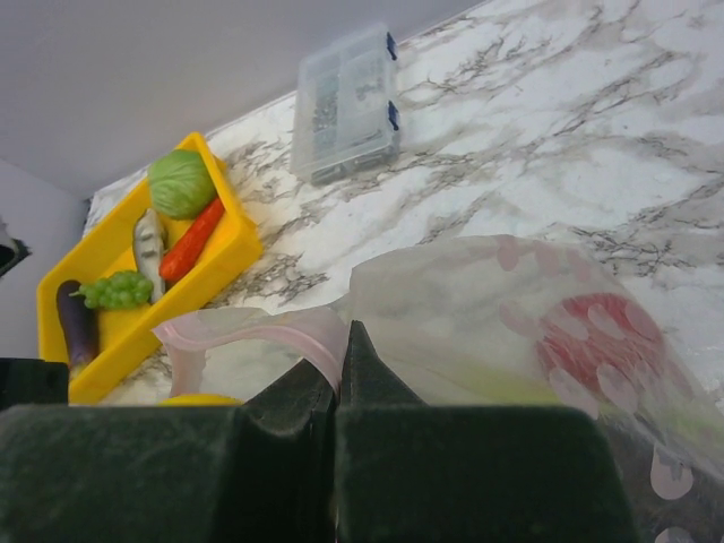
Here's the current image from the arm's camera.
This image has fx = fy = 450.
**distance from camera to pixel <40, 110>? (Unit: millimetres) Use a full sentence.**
The distance from the camera to pixel <40, 110> is 695 mm.

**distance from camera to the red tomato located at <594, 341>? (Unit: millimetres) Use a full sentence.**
The distance from the camera to the red tomato located at <594, 341> is 320 mm.

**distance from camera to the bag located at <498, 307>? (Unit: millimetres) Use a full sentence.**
The distance from the camera to the bag located at <498, 307> is 371 mm.

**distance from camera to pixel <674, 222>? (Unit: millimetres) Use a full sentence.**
The distance from the camera to pixel <674, 222> is 361 mm.

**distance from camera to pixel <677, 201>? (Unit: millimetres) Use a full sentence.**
The distance from the camera to pixel <677, 201> is 366 mm.

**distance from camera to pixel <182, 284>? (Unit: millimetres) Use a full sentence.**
The distance from the camera to pixel <182, 284> is 534 mm.

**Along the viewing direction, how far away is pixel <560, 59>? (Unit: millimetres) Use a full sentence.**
From where the picture was taken, pixel <560, 59> is about 474 mm away.

